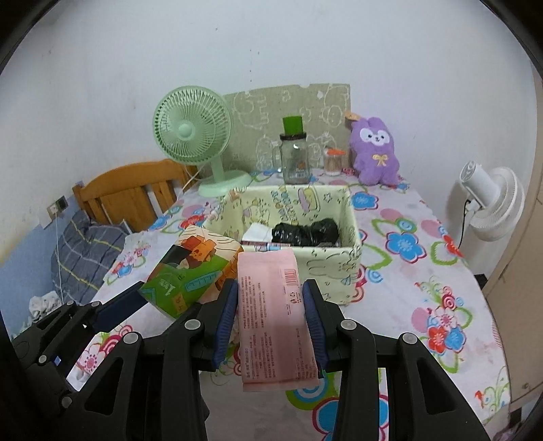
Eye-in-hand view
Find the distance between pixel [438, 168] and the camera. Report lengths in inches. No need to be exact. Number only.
22
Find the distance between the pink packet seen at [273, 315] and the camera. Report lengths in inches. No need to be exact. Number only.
4
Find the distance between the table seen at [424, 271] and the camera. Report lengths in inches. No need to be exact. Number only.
10
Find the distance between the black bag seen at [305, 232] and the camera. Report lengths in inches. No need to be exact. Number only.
12
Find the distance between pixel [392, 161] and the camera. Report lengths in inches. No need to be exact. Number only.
19
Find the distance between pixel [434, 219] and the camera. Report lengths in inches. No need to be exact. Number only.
14
